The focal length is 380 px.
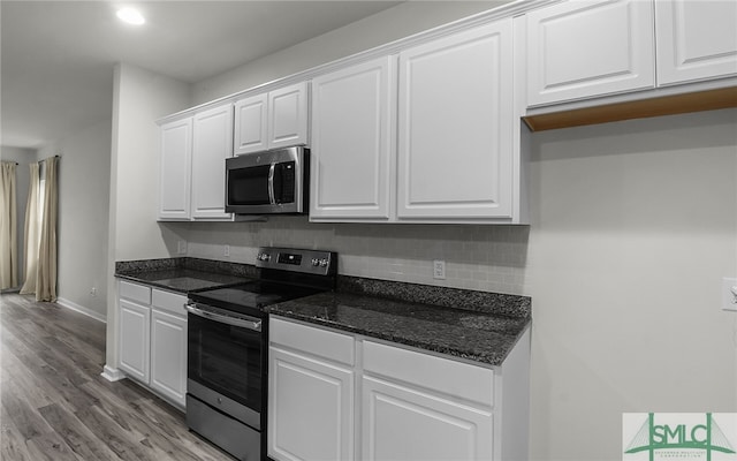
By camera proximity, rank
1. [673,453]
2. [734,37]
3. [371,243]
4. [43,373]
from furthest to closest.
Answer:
[43,373], [371,243], [673,453], [734,37]

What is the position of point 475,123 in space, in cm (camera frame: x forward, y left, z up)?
(171, -48, 48)

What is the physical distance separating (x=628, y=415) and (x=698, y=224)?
34.1 inches

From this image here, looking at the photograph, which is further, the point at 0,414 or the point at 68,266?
the point at 68,266

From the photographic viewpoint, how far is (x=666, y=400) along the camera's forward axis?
1.59 metres

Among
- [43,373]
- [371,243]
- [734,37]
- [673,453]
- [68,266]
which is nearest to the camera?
[734,37]

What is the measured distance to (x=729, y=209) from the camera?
147 centimetres

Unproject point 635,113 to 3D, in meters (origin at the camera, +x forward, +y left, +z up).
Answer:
(1.58, -1.11, 0.49)

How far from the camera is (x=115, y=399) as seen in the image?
288 centimetres

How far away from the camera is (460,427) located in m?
1.43

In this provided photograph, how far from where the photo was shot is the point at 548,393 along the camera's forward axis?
184cm

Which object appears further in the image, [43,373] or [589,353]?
[43,373]

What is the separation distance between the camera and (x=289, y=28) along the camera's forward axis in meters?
2.69

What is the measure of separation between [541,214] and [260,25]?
2.25 m

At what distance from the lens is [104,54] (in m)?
3.16

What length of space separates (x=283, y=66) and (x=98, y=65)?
5.85 ft

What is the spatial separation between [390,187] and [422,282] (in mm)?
608

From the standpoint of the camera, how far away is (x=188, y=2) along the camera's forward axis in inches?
94.1

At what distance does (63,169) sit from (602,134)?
24.9ft

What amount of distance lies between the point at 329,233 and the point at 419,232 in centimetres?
71

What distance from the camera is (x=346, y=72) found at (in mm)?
2145

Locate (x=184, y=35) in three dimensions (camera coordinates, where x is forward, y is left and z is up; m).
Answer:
(2.80, 1.36, 1.44)
